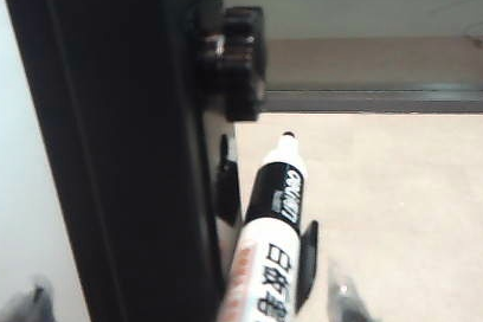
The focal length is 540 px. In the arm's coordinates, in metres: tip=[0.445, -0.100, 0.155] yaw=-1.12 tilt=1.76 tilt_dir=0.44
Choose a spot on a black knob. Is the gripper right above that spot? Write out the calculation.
Black knob: at (234, 58)
Going straight down, the gripper lands at: (189, 296)
Gap right in the picture ≈ 0.010 m
Gap up in the picture ≈ 0.015 m
Picture right, in the arm's axes = (cos(yaw), sin(yaw)) = (cos(-1.12), sin(-1.12)) = (0.436, -0.900)
Picture up, in the arm's axes = (-sin(yaw), cos(yaw)) = (0.900, 0.436)
Move = gap right × picture right + gap up × picture up = 0.010 × (0.436, -0.900) + 0.015 × (0.900, 0.436) = (0.018, -0.002) m
New position = tip + move = (0.445, -0.100) + (0.018, -0.002) = (0.463, -0.102) m
Length of the move = √(0.018² + (-0.002)²) = 0.018 m
Lined up (within 0.02 m)? 0.018 < 0.02, so yes
